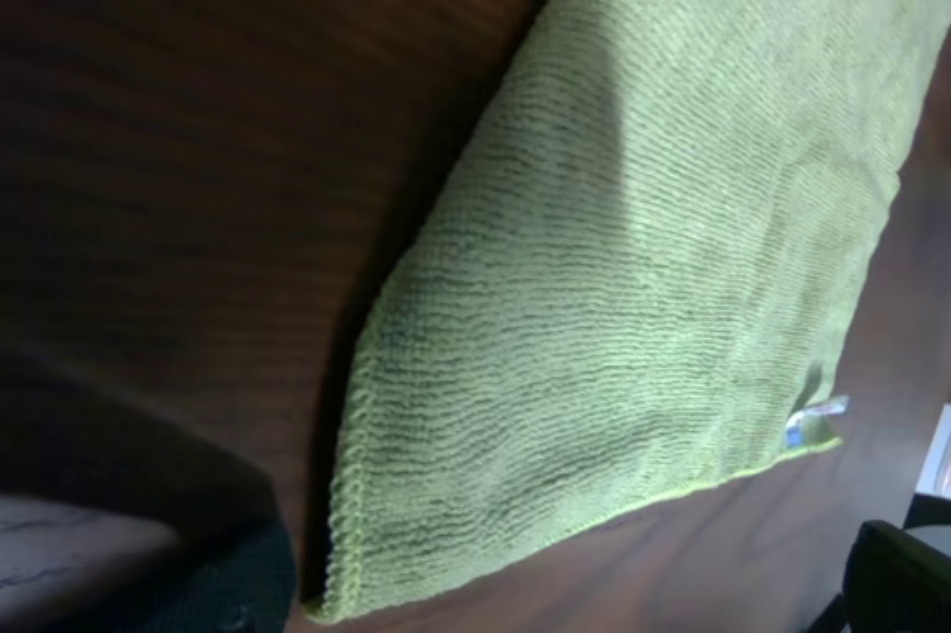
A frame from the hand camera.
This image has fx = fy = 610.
* **in-plane offset from the gripper's centerline to the green cloth at (599, 349) (mm):** right: 10, up: 2
* **gripper advance needed to reach the green cloth at (599, 349) (mm):** 63
